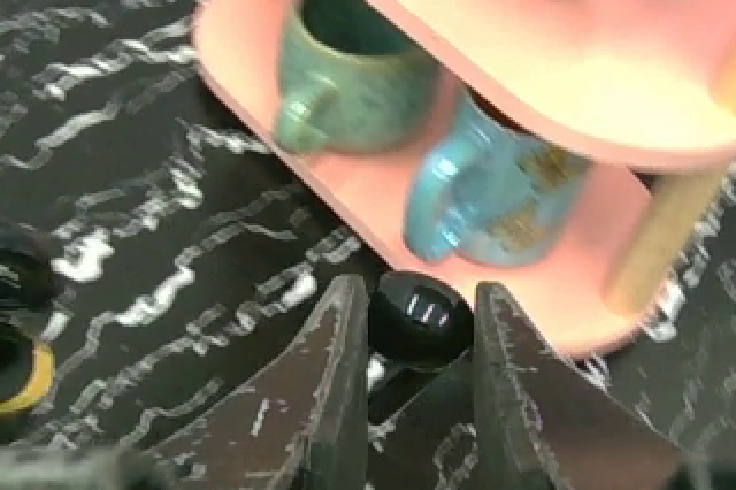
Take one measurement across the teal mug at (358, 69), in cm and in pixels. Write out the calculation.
Physical size ≈ 9.8 cm
Edges: (279, 62), (439, 78)
Apparent size = sqrt((439 - 279)^2 + (78 - 62)^2) = 161 px
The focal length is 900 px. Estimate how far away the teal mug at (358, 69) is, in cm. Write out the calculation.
Distance = focal length * physical size / apparent size = 900 * 9.8 / 161 = 54.8 cm
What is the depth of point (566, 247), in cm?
56.4
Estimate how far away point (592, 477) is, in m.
0.071
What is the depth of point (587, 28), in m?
0.445
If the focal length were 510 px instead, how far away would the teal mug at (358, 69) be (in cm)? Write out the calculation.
Distance = focal length * physical size / apparent size = 510 * 9.8 / 161 = 31.0 cm
